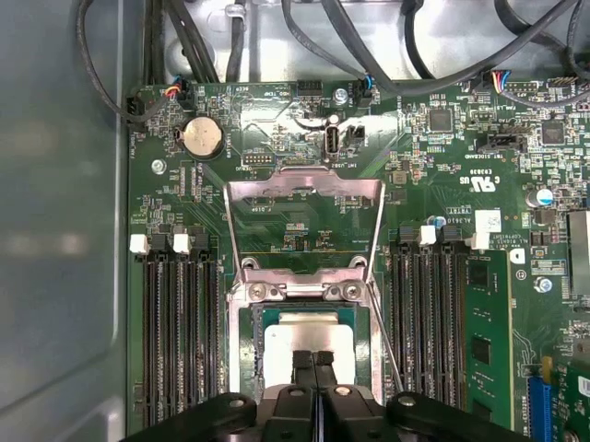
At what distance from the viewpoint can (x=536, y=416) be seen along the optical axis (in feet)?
0.579

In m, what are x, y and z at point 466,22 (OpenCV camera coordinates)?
(0.099, -0.115, 0.205)

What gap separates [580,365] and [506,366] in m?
0.035

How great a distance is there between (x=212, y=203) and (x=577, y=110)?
19.5 cm

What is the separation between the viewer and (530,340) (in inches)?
7.16

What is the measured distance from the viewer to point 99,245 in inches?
6.55

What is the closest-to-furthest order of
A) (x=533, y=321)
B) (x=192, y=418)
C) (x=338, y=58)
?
(x=192, y=418)
(x=533, y=321)
(x=338, y=58)

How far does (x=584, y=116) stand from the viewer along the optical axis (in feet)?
0.616

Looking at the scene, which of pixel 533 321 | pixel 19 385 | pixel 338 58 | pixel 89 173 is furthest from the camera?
pixel 338 58

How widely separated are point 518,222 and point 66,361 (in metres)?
0.215

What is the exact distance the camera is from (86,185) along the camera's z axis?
0.156 m

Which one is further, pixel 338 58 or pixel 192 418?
pixel 338 58

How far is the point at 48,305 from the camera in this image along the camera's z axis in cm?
13.1

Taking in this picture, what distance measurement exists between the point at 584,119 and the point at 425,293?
12.4 cm

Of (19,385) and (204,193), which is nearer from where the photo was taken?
(19,385)

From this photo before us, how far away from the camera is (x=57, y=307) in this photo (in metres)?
0.137

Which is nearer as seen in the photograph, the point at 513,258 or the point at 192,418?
the point at 192,418

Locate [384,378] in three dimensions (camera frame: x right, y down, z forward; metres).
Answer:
(0.046, 0.076, 0.181)

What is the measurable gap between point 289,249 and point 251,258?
0.020 metres

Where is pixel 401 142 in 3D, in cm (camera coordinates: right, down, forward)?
(5.6, -4.3, 18.8)

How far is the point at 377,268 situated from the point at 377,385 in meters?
0.058

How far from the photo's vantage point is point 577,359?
0.157 m

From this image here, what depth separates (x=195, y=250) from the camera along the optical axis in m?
0.178
